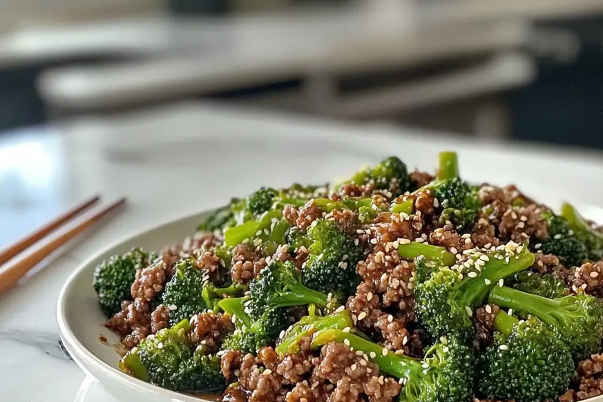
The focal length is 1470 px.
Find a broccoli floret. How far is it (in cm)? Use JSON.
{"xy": [418, 376], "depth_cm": 60.3}
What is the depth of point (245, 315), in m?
0.656
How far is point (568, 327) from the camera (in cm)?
62.5
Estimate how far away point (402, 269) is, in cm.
64.0
